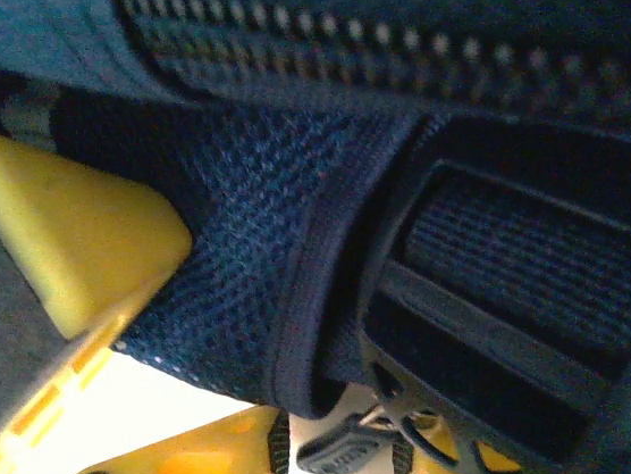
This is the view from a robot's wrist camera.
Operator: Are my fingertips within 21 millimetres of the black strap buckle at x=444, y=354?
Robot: No.
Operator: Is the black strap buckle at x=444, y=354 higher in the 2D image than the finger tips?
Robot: Yes.
